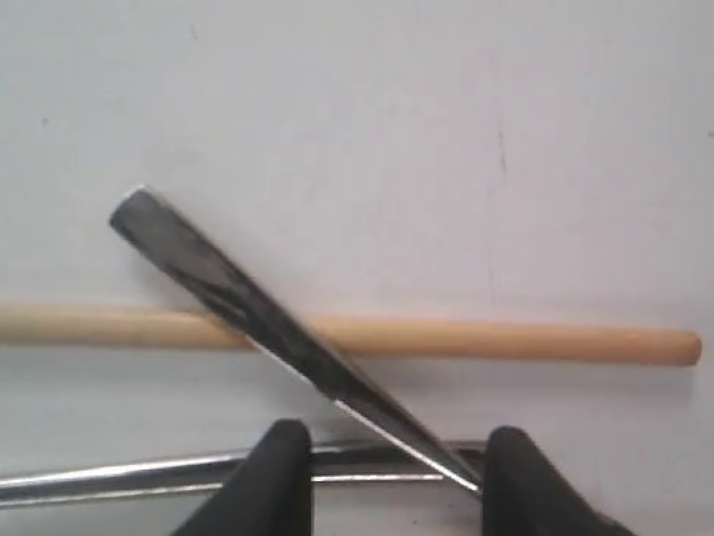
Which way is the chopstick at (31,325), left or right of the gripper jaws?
Left, I think.

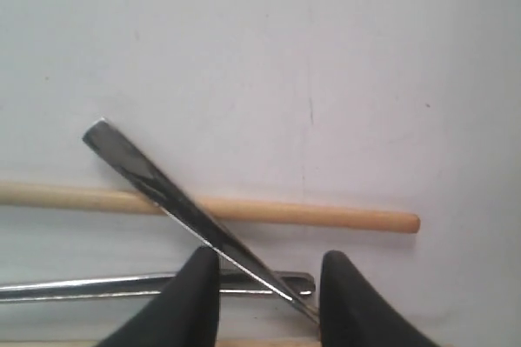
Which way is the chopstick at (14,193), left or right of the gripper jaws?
Left, I think.

